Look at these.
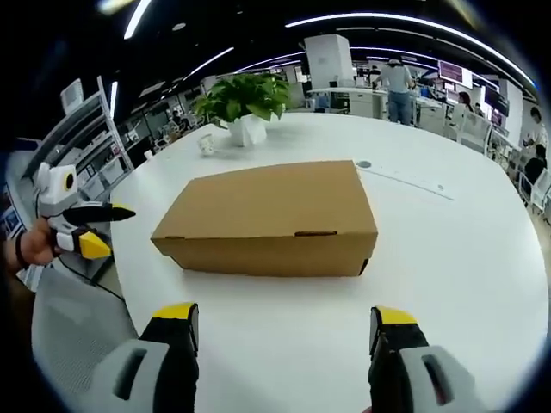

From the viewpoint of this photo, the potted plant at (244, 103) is 51.8 cm away.
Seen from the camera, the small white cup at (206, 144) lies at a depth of 66.4 cm.
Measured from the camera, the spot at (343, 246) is 17.6 cm away.
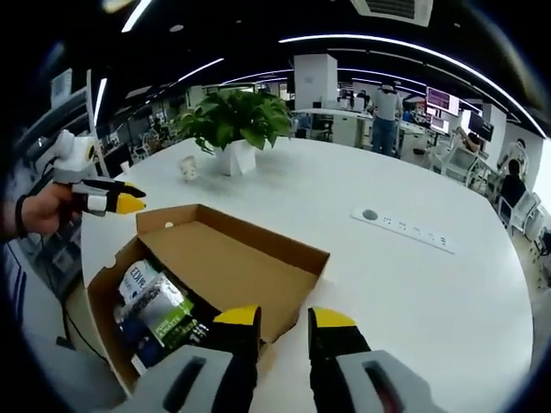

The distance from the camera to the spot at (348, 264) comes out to 30.0 cm.
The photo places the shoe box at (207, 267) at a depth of 22.8 cm.
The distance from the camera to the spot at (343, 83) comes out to 458.8 cm.
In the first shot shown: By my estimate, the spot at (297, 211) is 19.6 cm from the camera.
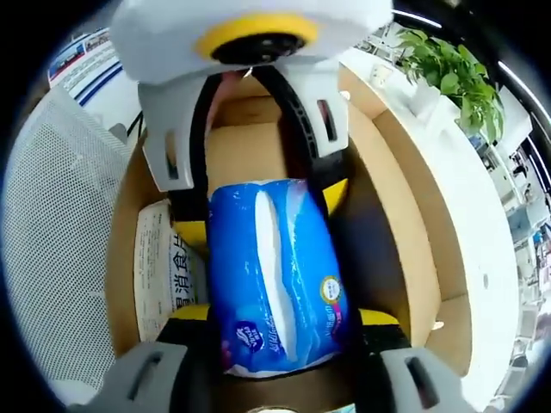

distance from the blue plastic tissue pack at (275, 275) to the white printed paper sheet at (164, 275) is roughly 6.8 cm
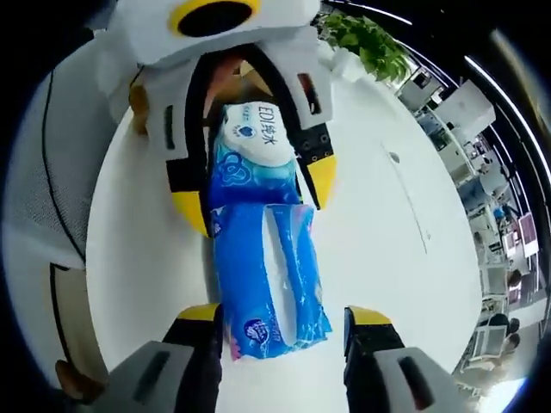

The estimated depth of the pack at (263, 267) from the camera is 13.0 cm.
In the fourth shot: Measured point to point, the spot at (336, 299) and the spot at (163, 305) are 19.3 cm apart.
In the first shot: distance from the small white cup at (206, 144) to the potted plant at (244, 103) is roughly 25.2 cm
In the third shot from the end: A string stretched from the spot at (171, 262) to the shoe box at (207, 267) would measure 5.1 cm.
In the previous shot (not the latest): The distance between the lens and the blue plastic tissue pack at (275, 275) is 9.7 cm.
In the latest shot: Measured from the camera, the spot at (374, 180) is 30.6 cm away.
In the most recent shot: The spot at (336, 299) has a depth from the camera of 19.9 cm.
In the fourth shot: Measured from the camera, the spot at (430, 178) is 43.6 cm away.
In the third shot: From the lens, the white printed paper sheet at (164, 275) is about 8.8 cm away.
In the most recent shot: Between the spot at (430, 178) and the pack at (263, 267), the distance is 60.5 cm.
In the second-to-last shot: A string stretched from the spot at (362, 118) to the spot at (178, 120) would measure 22.4 cm.
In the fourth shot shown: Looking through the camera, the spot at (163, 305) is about 13.8 cm away.
